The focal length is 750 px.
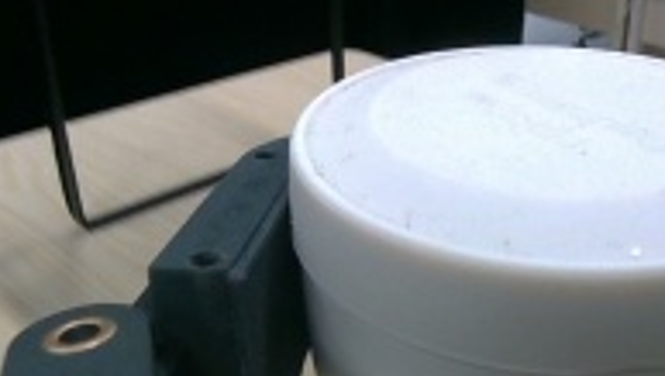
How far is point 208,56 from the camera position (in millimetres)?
1483

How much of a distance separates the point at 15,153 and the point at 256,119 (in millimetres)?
145

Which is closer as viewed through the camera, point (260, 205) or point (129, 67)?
point (260, 205)

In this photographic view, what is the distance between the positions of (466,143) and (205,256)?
0.092 feet

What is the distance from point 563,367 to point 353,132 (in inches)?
1.29

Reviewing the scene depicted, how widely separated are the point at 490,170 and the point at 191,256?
0.030 m

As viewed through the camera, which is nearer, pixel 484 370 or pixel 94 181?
pixel 484 370

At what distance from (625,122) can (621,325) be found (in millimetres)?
29

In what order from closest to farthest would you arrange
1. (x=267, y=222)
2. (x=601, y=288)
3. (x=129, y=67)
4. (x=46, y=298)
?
(x=601, y=288)
(x=267, y=222)
(x=46, y=298)
(x=129, y=67)

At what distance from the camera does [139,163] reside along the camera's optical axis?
470 mm

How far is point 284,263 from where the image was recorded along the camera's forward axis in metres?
0.084

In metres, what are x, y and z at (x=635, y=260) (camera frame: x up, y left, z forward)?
(-0.006, -0.024, 0.057)

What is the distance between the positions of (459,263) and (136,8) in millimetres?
1378

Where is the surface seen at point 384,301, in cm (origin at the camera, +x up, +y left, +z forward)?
(-1.0, -0.5, 6.6)

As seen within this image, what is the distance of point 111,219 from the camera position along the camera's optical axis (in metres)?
0.414

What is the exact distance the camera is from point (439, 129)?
79mm

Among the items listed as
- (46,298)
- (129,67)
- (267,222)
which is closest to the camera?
(267,222)

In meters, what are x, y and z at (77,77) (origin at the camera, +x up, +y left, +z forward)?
(0.188, 0.418, 1.336)

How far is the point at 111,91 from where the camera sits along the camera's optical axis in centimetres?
138.6

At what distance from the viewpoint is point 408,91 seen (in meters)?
0.088

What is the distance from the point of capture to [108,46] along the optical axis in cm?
134.7

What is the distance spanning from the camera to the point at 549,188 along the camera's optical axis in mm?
67

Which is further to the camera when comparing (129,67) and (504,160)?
(129,67)
